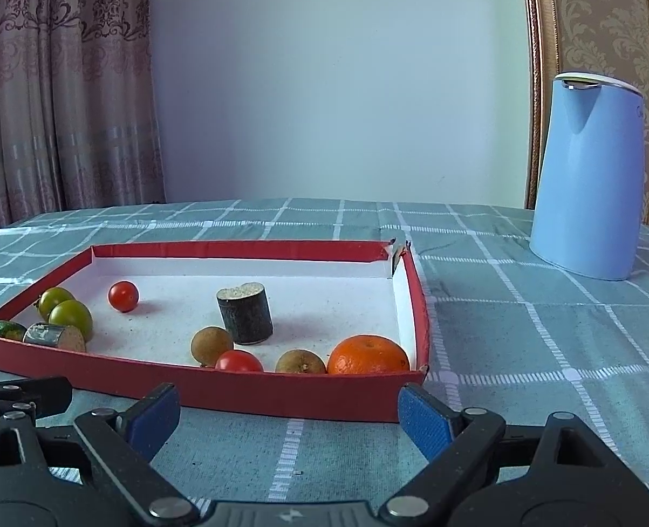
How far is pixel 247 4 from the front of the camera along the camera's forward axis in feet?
3.532

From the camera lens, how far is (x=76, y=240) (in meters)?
0.512

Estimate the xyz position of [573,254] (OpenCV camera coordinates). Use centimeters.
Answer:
(28.7, -1.5, 40.1)

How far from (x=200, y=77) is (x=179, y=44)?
16.1 cm

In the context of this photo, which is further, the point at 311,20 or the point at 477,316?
the point at 311,20

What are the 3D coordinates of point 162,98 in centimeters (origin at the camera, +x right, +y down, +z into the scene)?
(-56.7, -60.2, 128.2)

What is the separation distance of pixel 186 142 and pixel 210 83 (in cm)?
23.0

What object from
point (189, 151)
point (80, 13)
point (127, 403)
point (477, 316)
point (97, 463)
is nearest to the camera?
point (97, 463)

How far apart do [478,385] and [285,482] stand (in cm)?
13.2

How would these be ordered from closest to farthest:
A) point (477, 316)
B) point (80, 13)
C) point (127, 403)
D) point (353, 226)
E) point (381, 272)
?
point (127, 403)
point (477, 316)
point (381, 272)
point (353, 226)
point (80, 13)

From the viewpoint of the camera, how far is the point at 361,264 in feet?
1.194

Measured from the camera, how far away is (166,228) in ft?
1.789

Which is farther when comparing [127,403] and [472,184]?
[472,184]

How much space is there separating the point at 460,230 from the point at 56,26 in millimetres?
1184

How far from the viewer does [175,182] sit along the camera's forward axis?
138.5cm

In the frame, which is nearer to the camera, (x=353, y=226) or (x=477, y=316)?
(x=477, y=316)

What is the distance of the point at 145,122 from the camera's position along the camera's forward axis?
51.17 inches

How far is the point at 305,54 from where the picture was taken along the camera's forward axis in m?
1.089

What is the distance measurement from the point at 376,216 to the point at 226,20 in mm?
969

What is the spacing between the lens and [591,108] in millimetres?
347

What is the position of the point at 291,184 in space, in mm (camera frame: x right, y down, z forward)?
(-102, -248, 1250)

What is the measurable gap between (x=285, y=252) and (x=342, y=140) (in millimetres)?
863

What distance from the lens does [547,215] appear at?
17.23 inches
